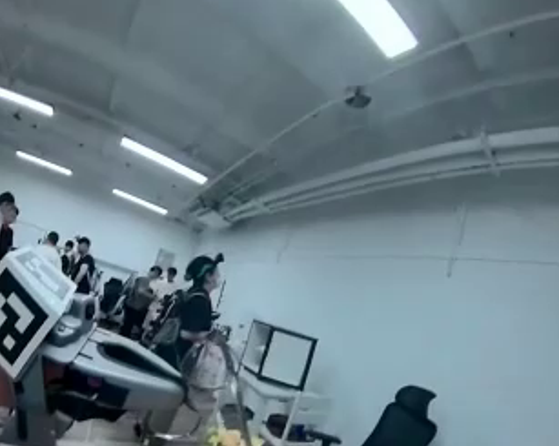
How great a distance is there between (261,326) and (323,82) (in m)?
2.402

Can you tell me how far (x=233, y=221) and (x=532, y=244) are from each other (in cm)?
438.2

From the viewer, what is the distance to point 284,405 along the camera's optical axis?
1.870 metres

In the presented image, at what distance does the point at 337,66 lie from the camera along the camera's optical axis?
98.54 inches

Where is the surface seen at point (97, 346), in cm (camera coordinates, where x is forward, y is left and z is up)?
(21.5, 17.2, -10.0)

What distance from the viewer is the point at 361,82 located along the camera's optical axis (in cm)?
180.5

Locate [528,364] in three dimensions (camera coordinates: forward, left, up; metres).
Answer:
(1.056, -1.467, -0.725)

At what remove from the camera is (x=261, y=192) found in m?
4.548

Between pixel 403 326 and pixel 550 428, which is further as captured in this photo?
pixel 403 326

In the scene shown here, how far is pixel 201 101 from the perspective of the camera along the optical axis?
11.388 ft

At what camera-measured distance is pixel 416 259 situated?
2.115 metres

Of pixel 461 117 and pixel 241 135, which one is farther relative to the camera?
pixel 241 135

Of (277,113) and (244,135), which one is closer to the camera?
(277,113)

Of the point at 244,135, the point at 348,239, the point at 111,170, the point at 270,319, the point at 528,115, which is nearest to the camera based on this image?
the point at 528,115

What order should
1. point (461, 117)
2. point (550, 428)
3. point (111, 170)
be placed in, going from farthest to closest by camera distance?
point (111, 170) → point (461, 117) → point (550, 428)

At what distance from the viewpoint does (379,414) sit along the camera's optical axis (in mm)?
1629

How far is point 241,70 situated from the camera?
2.924m

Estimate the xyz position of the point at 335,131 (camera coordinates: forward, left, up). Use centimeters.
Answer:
(307.5, -59.3, 101.6)

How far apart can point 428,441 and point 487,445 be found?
490 mm

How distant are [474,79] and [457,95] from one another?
0.188 m

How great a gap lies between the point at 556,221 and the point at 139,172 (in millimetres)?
6453

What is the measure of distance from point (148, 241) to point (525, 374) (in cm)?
626.1

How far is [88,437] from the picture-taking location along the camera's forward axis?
4.715 ft
